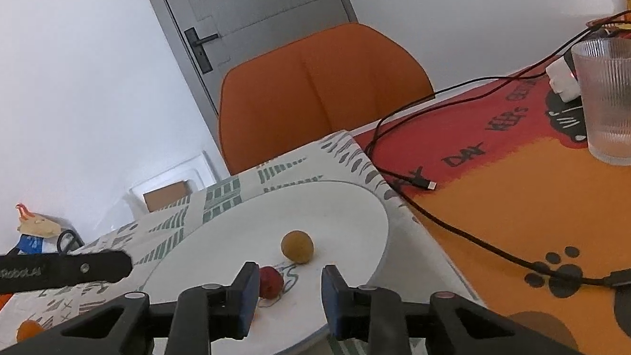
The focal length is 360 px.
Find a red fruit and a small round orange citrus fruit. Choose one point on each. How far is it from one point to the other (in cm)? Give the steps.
Red fruit: at (271, 281), depth: about 25.0 cm
Small round orange citrus fruit: at (297, 246), depth: about 27.9 cm
Difference across the image: about 2.8 cm
Depth difference = 27.9 - 25.0 = 2.9 cm
Total distance = sqrt(difference across the image^2 + depth difference^2) = sqrt(2.8^2 + 2.9^2) = 4.0 cm
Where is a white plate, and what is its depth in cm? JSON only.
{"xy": [344, 218], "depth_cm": 28.4}
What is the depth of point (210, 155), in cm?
179.3
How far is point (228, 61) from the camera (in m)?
1.636
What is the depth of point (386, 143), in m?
0.465
